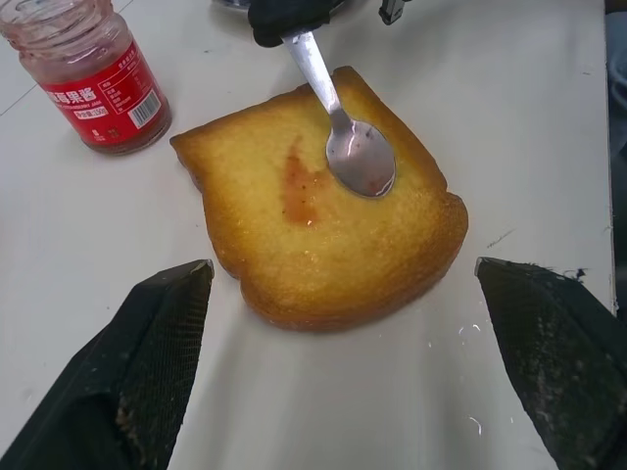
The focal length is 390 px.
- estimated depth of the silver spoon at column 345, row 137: 17 cm
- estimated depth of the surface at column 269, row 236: 16 cm
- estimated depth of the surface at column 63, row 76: 19 cm
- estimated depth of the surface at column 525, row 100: 22 cm
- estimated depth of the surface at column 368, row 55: 26 cm
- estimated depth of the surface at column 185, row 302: 8 cm
